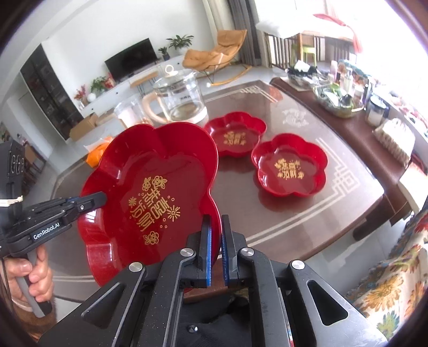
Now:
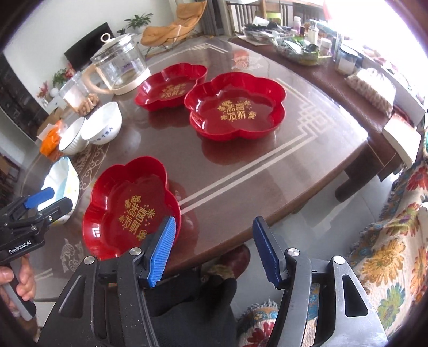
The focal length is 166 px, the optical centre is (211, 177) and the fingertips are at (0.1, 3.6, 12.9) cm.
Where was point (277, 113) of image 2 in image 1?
[320, 178]
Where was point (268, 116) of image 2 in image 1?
[312, 177]
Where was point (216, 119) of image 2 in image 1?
[274, 176]
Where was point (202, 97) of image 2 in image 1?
[263, 153]
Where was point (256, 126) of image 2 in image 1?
[303, 186]
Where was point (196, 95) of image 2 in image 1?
[259, 151]
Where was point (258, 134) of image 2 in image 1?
[306, 195]
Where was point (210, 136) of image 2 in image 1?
[271, 192]
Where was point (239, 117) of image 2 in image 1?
[291, 176]
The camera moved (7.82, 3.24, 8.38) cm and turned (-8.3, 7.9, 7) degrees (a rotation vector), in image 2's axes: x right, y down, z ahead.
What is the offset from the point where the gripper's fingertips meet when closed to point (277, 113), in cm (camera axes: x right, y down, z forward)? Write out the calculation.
Same point in image 1: (320, 178)
Lens distortion: too large to triangulate
Depth ≈ 24.3 cm
Right of the camera ≈ 10.8 cm
Down from the camera ≈ -10.4 cm
Offset = (right, down, depth) - fingertips = (10.8, -10.4, 24.3) - (0.1, 3.6, 12.9) = (10.7, -14.0, 11.4) cm
Between the fingers? no
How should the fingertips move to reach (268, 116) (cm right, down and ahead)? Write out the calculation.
Same point in image 1: (312, 177)
Lens distortion: too large to triangulate
Depth ≈ 26.0 cm
Right of the camera ≈ 9.8 cm
Down from the camera ≈ -10.5 cm
Offset = (right, down, depth) - fingertips = (9.8, -10.5, 26.0) - (0.1, 3.6, 12.9) = (9.7, -14.1, 13.1) cm
Between the fingers? no
